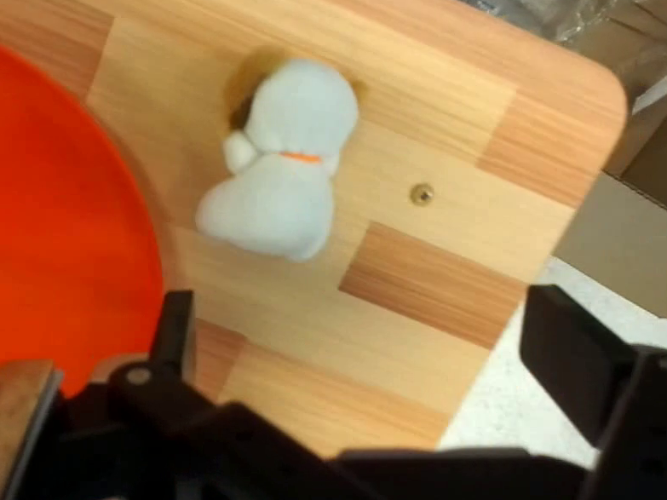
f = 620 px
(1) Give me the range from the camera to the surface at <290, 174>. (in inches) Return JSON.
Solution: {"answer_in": 7.8}
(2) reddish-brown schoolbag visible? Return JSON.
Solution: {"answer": false}
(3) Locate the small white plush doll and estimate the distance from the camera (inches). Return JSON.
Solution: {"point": [283, 191], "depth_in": 7.8}
